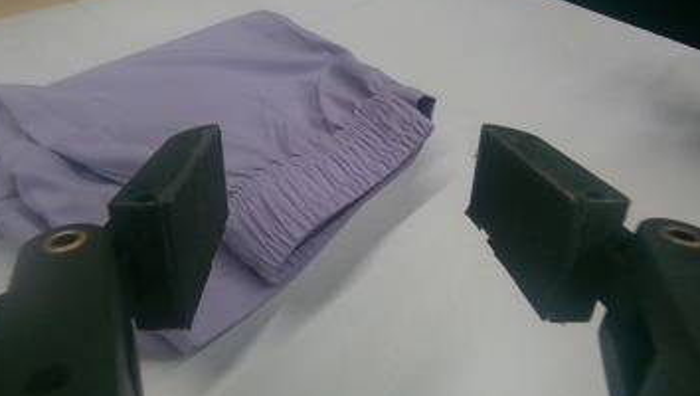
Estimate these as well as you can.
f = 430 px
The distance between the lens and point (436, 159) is 27.3 cm.
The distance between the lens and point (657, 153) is 31.0 cm.
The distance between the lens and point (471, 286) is 21.4 cm.
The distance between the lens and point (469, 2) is 44.6 cm.
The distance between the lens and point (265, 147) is 20.8 cm.
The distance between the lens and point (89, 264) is 6.6 cm.
